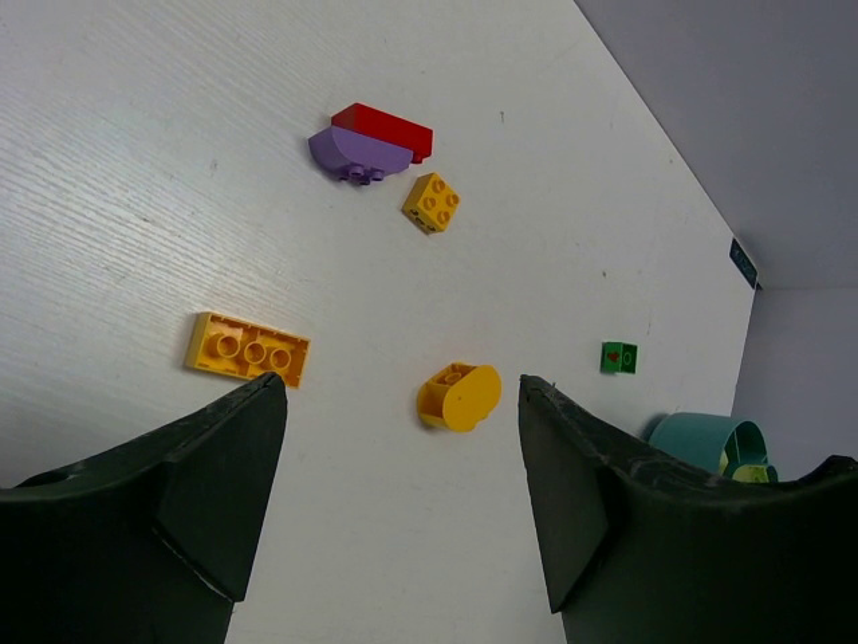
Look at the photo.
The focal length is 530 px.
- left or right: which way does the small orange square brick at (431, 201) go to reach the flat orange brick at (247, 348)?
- left
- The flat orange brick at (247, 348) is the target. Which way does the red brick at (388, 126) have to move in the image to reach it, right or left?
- left
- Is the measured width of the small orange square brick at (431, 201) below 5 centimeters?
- yes
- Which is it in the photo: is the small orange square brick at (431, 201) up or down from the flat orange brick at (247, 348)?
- up
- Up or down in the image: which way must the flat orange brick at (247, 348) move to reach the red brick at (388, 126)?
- up
